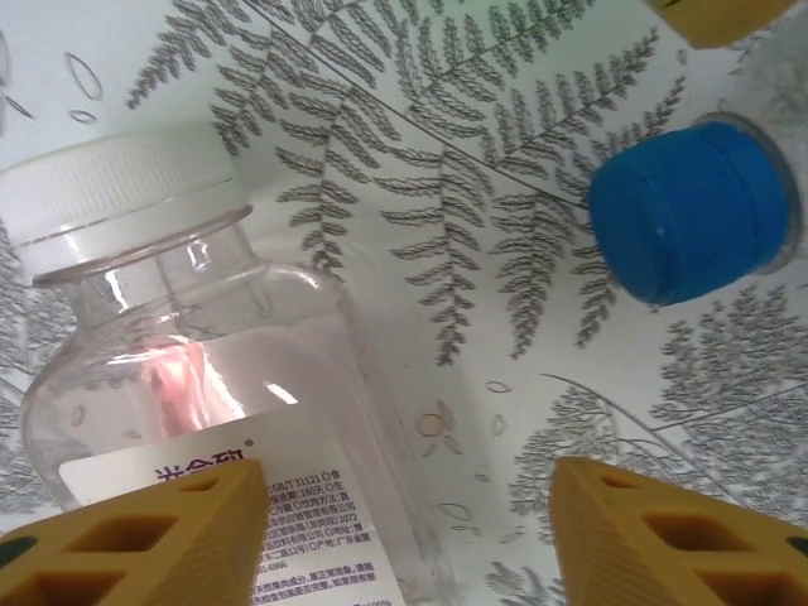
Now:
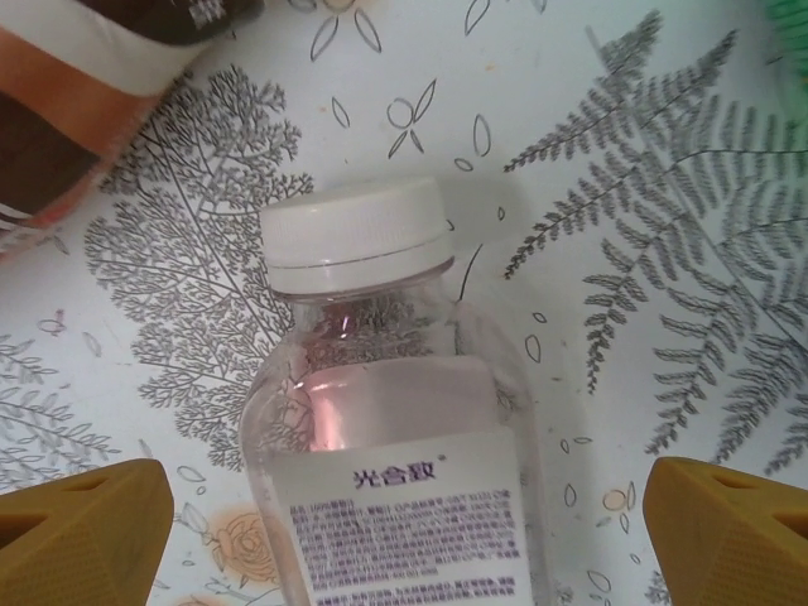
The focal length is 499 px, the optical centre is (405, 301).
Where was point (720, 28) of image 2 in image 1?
out of view
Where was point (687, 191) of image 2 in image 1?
[342, 62]
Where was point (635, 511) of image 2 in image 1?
[458, 429]
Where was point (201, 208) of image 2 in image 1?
out of view
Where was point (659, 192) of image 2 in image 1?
[311, 74]
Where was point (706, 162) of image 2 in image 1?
[347, 20]
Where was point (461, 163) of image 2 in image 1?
[80, 115]
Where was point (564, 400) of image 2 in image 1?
[324, 337]
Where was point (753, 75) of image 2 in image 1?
out of view
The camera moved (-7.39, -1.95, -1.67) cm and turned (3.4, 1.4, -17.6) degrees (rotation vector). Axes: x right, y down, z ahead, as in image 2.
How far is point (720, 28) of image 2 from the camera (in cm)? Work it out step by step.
In image 1: out of view, so can't triangulate
Depth ≈ 11.7 cm
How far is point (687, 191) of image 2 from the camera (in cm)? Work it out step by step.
In image 1: (342, 62)
Lens distortion: small
Corrected for the turn = (342, 62) rotated by (-3.4, -1.4, 17.6) degrees = (401, 87)
Parallax in x = 401 - 687 = -286 px
Pixels from centre = 401 - 405 = -4 px
Depth = (focal length · move right - pixels from centre · move ahead) / parallax = (499 · (-7.39) - (-4) · (-1.67)) / (-286) = (-3687.61 - 6.68) / (-286) = -3694.29 / (-286) = 12.9 cm
